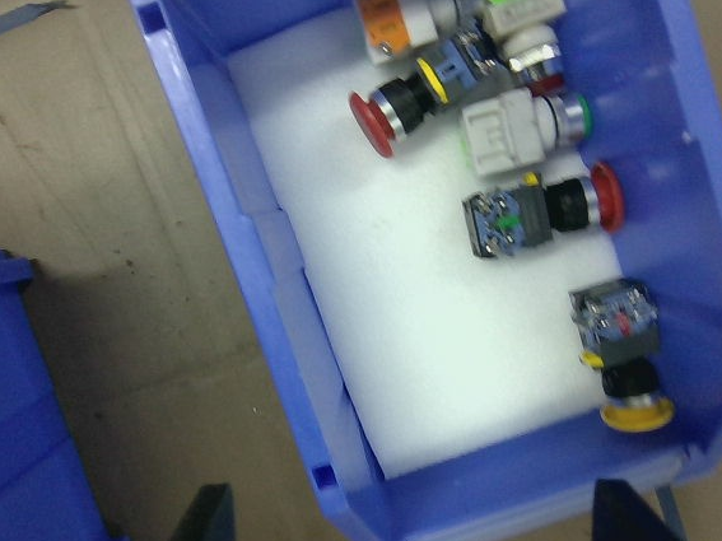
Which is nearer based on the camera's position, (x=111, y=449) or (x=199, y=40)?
(x=199, y=40)

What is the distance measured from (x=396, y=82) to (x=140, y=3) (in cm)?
12.8

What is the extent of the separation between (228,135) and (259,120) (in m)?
0.079

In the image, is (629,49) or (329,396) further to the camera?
(329,396)

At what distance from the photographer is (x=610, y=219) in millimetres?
306

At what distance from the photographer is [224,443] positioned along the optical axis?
37.1 centimetres

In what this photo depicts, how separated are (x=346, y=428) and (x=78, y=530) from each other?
0.585 ft

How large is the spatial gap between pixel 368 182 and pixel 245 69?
9.3 cm

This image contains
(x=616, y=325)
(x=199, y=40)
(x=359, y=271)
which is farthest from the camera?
(x=359, y=271)

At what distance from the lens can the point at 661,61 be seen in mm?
229

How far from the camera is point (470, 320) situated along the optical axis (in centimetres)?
35.1

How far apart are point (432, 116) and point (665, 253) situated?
0.142 m

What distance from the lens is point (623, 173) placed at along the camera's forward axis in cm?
29.2

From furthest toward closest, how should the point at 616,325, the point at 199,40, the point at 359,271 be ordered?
the point at 359,271, the point at 616,325, the point at 199,40

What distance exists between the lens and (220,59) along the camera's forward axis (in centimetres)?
31.4

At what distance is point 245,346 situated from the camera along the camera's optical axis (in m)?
0.365

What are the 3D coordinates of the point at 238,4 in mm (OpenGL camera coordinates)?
(-58, 126, -281)

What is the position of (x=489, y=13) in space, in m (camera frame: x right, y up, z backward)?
(0.062, 0.124, -0.287)

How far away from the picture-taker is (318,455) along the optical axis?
24.1cm

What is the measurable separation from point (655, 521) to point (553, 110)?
0.744 feet

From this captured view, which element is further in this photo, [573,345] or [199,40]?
[573,345]

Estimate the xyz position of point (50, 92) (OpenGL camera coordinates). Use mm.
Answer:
(-184, 105, -352)

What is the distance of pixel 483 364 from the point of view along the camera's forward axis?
35.3cm
